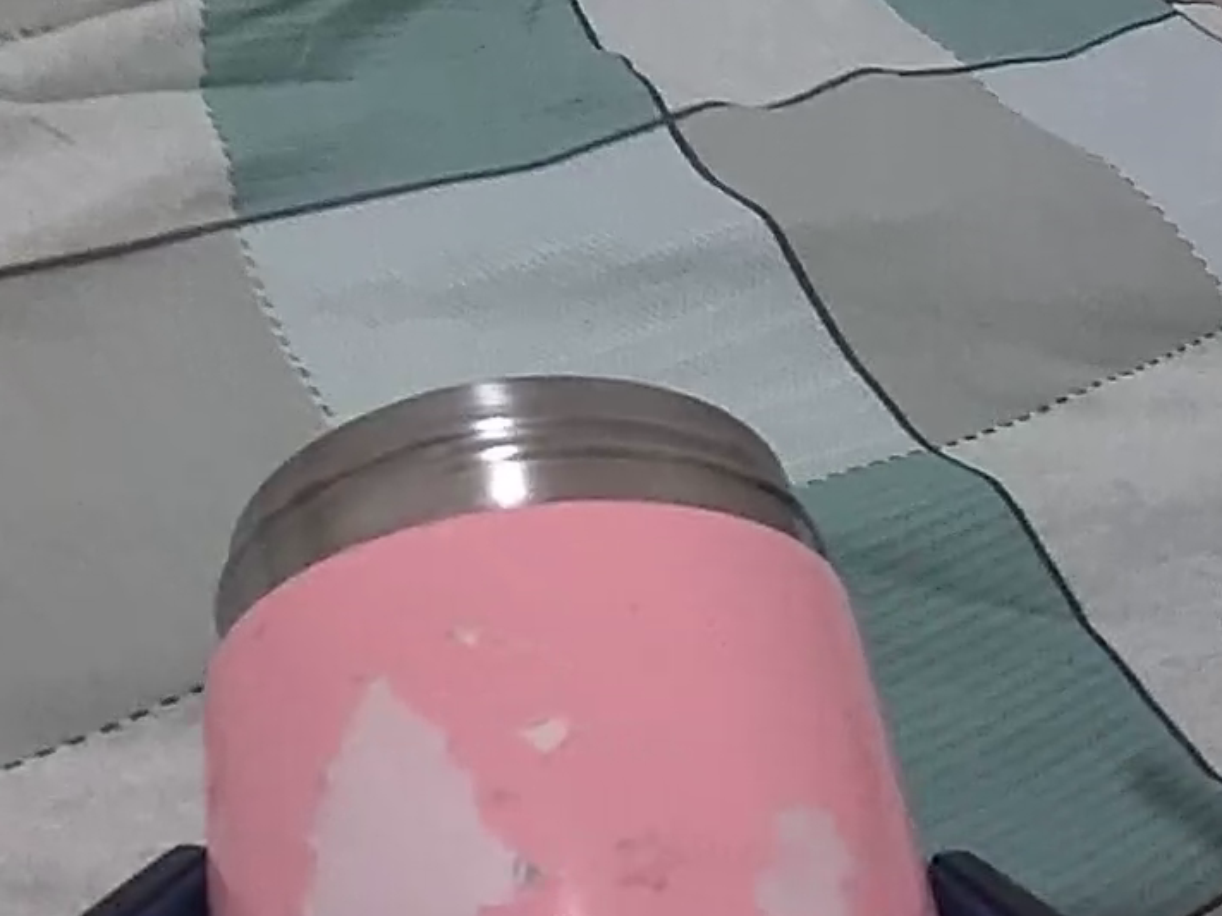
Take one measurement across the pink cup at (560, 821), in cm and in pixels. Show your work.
True size ~ 7.1 cm
Edge pixels: (206, 834), (907, 810)
Size in pixels = sqrt((907 - 206)**2 + (834 - 810)**2) = 701 px
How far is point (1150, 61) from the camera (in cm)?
33.2
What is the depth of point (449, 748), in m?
0.112
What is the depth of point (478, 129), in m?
0.270
